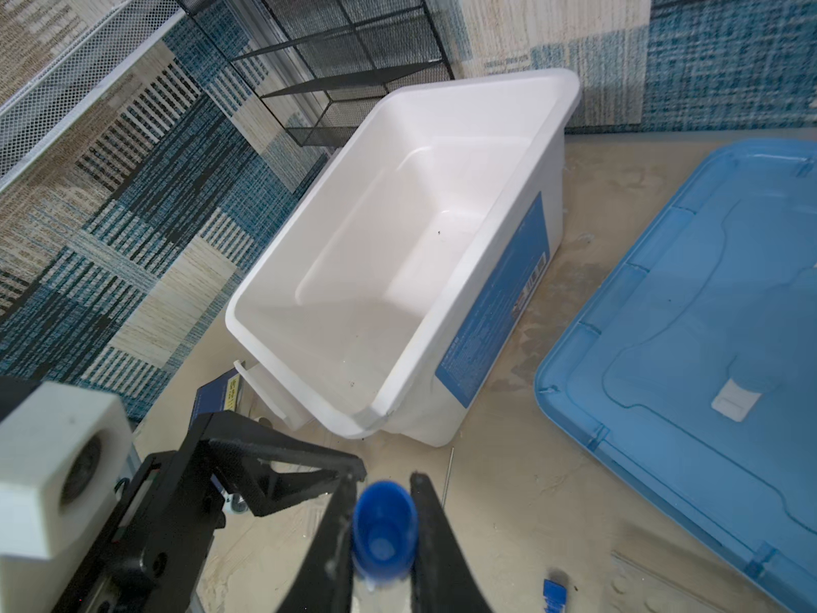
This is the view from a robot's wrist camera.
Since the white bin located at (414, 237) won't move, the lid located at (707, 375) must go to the left in the image to meet it.
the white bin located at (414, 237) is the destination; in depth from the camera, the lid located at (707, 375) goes farther
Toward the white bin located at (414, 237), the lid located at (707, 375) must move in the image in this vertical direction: up.
